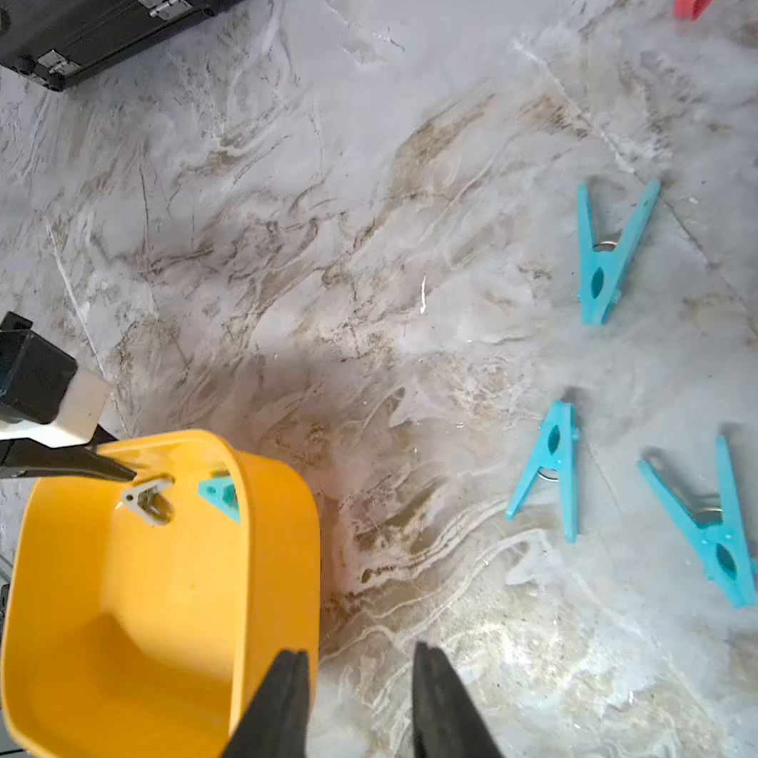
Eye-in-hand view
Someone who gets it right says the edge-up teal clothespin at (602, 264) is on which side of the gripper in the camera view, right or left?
right
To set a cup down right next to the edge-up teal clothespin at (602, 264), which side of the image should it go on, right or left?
right
